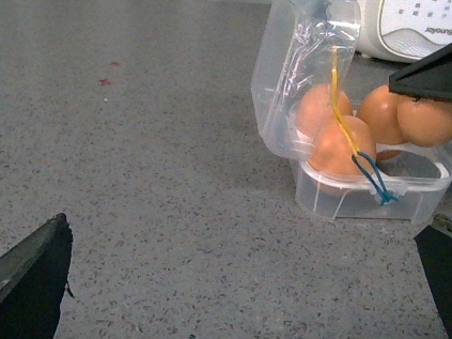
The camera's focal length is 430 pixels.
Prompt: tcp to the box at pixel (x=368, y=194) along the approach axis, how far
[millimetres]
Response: 132 mm

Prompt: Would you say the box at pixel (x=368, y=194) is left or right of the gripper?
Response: right

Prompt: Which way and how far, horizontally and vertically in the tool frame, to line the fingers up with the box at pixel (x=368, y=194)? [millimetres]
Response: 90 mm right; 89 mm down

